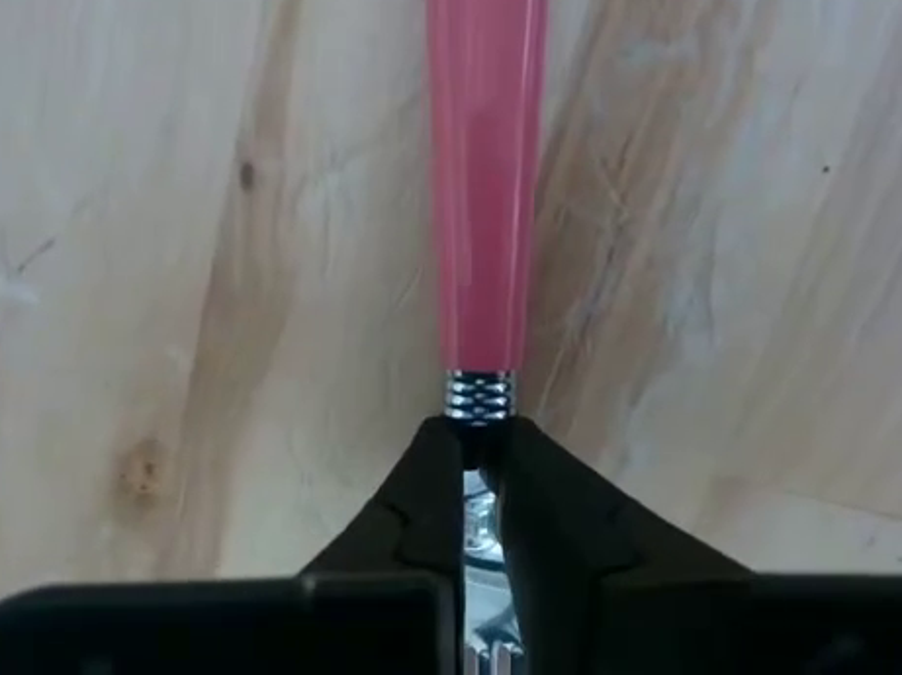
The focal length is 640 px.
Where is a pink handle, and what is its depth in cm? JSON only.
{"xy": [484, 2], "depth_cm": 8.9}
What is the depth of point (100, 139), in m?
0.096
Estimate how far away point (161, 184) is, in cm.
9.8
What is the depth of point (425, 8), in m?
0.092
